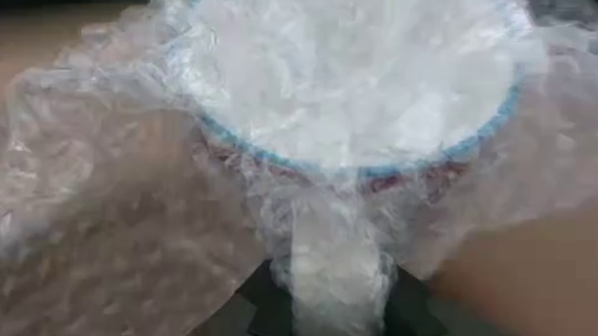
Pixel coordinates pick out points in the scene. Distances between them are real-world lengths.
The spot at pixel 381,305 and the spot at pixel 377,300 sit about 1 mm from each other.
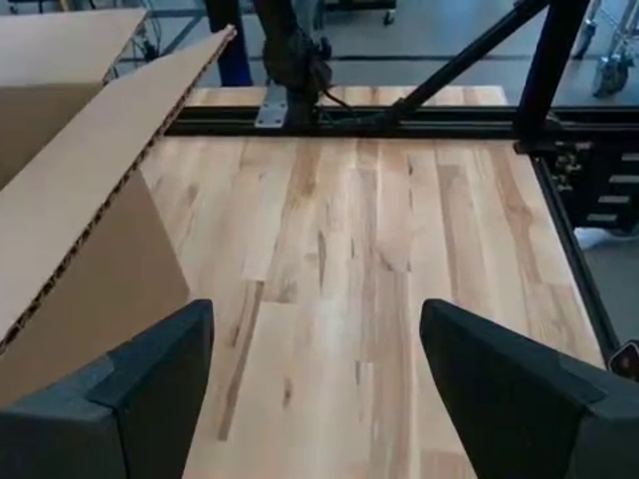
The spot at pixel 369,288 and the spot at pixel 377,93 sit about 489 mm from each other.
